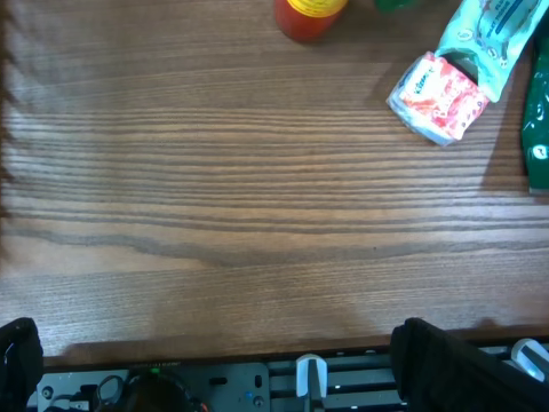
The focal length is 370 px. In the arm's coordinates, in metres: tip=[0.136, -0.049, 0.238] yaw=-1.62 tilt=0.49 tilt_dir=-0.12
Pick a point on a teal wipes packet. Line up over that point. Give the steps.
Teal wipes packet: pixel (491, 26)
Going straight down, the gripper lands at: (211, 251)
Error right in the image: about 0.251 m
Error up in the image: about 0.207 m
Image right, in the arm's axes = (cos(yaw), sin(yaw)) = (cos(-1.62), sin(-1.62)) = (-0.049, -0.999)
Image up, in the arm's axes = (-sin(yaw), cos(yaw)) = (0.999, -0.049)
Move = error right * image right + error up * image up = 0.251 * (-0.049, -0.999) + 0.207 * (0.999, -0.049) = (0.194, -0.261) m
Goal = tip + move = (0.136, -0.049) + (0.194, -0.261) = (0.330, -0.310) m
Length of the move = sqrt(0.194^2 + (-0.261)^2) = 0.325 m
Already lined up (within 0.02 m)? 0.325 >= 0.02, so no
